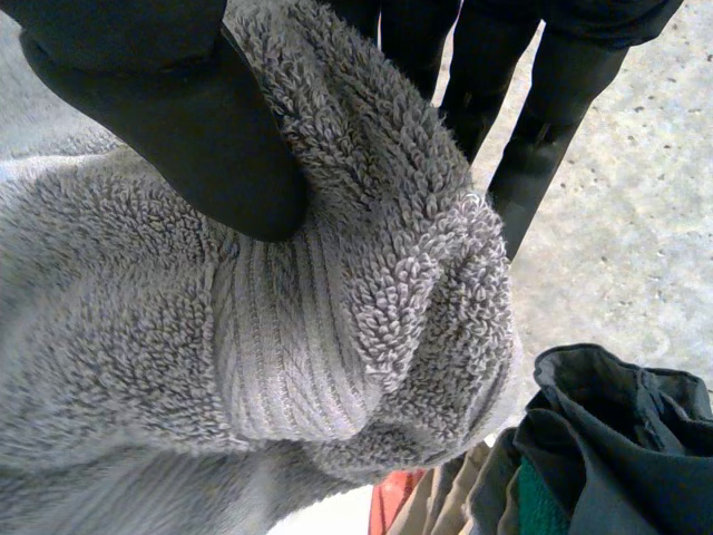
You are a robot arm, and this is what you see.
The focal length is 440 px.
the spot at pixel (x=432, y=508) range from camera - 257 mm
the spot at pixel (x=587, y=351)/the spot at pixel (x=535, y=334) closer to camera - The spot at pixel (x=587, y=351)
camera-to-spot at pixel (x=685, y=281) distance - 494 mm
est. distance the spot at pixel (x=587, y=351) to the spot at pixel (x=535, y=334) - 287 mm
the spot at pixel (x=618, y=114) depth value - 479 mm
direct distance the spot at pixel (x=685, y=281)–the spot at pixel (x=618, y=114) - 204 mm
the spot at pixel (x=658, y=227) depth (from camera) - 491 mm
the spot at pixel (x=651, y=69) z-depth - 463 mm
